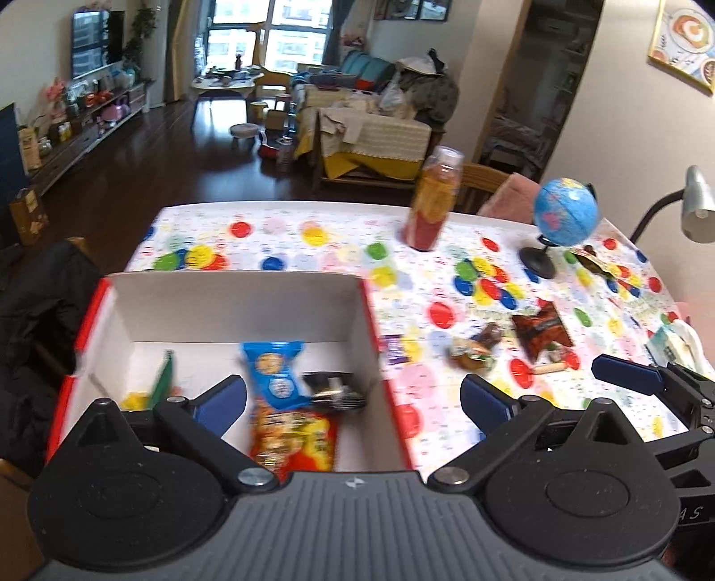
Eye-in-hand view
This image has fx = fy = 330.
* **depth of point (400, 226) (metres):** 0.632
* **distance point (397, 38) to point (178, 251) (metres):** 3.320
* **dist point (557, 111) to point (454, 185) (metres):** 3.159
